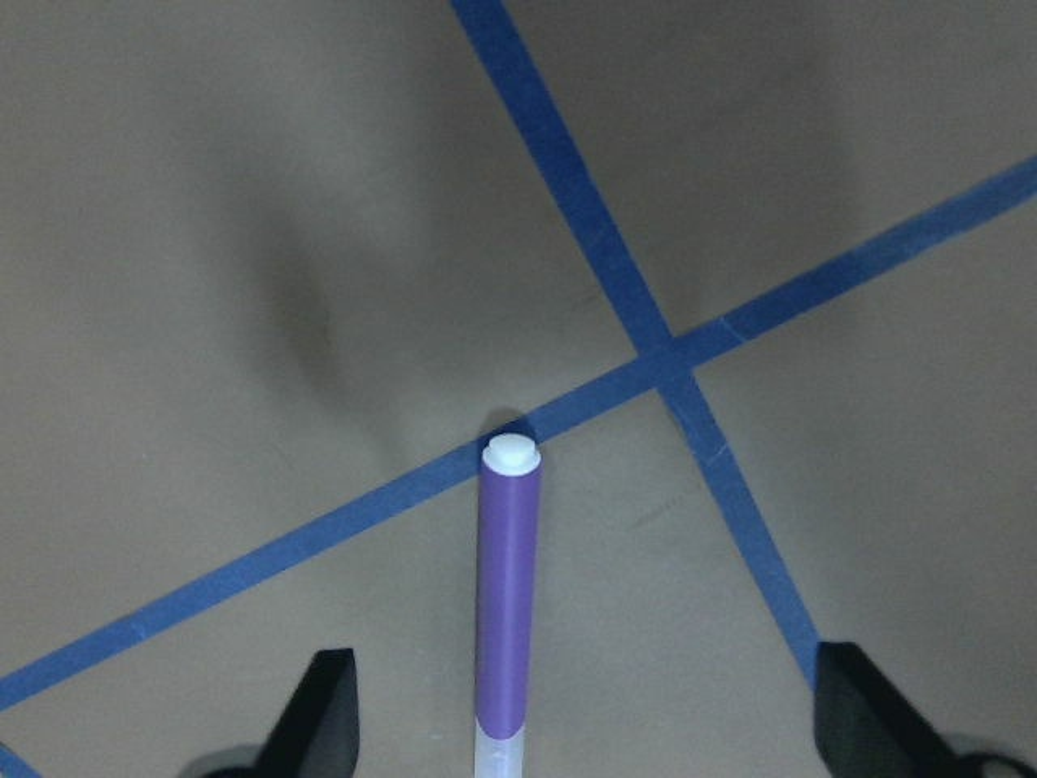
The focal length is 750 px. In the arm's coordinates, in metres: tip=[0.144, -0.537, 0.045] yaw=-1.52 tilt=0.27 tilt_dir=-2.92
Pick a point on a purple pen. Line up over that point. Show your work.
Purple pen: pixel (509, 474)
Going straight down, the gripper lands at: (557, 520)
Error right in the picture ≈ -0.014 m
Error up in the picture ≈ 0.023 m
Picture right, in the arm's axes = (cos(yaw), sin(yaw)) = (cos(-1.52), sin(-1.52)) = (0.051, -0.999)
Picture up, in the arm's axes = (-sin(yaw), cos(yaw)) = (0.999, 0.051)
Move = error right * picture right + error up * picture up = -0.014 * (0.051, -0.999) + 0.023 * (0.999, 0.051) = (0.022, 0.015) m
Goal = tip + move = (0.144, -0.537) + (0.022, 0.015) = (0.166, -0.522) m
Length of the move = sqrt(0.022^2 + 0.015^2) = 0.027 m
Lined up to begin with (within 0.02 m)? 0.027 >= 0.02, so no
